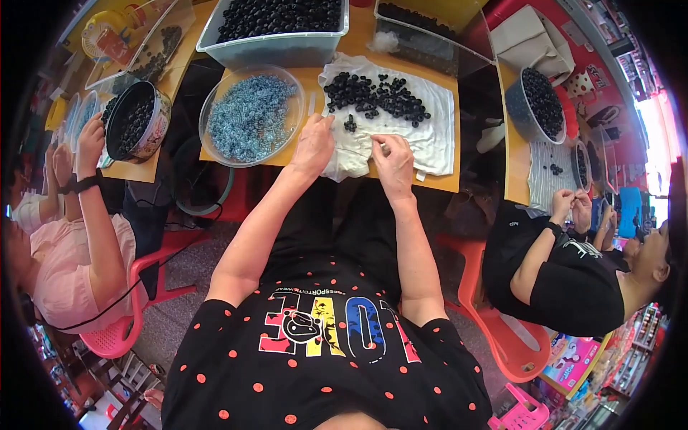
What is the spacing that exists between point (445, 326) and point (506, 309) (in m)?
0.38

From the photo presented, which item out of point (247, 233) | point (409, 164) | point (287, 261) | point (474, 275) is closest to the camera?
point (247, 233)

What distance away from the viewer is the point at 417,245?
38.9 centimetres

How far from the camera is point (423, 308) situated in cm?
35.7

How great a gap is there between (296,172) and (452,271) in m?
0.94

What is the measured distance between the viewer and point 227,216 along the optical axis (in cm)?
62.5

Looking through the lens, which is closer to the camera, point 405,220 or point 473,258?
point 405,220

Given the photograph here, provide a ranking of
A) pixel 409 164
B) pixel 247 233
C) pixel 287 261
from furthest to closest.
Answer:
pixel 287 261
pixel 409 164
pixel 247 233

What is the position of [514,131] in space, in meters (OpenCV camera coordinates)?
(0.455, -0.221, 0.449)

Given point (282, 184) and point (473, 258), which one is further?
point (473, 258)

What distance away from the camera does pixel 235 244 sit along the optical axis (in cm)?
31.8

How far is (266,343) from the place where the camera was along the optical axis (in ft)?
0.66

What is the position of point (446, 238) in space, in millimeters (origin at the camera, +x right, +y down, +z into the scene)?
(478, 128, 996)

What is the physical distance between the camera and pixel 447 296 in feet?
3.40

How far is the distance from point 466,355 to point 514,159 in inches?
19.43

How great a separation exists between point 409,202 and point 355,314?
220mm

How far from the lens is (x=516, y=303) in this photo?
43.1 centimetres

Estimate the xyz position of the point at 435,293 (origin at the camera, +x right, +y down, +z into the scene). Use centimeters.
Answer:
(17.0, 15.8, 38.6)

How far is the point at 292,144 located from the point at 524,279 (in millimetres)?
608

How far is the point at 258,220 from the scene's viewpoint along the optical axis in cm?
32.7

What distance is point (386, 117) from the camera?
1.459 feet

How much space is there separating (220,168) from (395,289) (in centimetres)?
63.0

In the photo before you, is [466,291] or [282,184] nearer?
[282,184]
